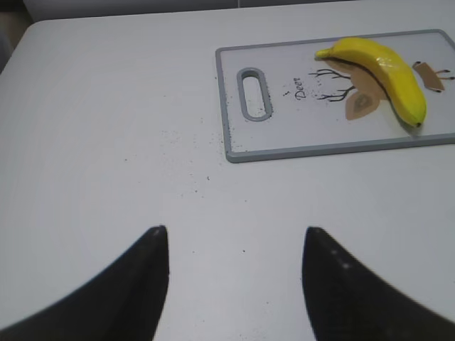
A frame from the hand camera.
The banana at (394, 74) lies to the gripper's right.
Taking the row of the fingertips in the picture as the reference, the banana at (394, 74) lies above it.
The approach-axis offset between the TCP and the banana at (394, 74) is 349 millimeters.
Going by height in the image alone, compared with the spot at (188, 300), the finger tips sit higher.
